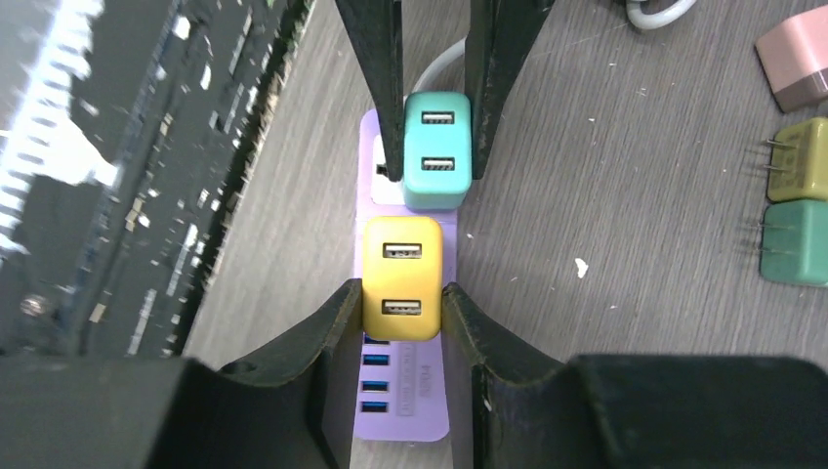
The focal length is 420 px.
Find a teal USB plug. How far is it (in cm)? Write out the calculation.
Location: (438, 109)
Edge pixels: (437, 92), (437, 209)
Apparent size = 209 - 92 = 117 px
Actual size ≈ 4.6 cm
Distance from the camera = focal length · actual size / apparent size = 420 · 4.6 / 117 = 16.5 cm
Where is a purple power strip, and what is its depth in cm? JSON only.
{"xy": [415, 419], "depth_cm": 19.5}
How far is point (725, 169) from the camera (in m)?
0.232
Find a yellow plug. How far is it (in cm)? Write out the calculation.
Location: (403, 238)
Edge pixels: (402, 217), (402, 340)
Apparent size = 340 - 217 = 123 px
Actual size ≈ 3.9 cm
Distance from the camera = focal length · actual size / apparent size = 420 · 3.9 / 123 = 13.3 cm
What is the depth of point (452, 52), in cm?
23.7
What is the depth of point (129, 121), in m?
0.237
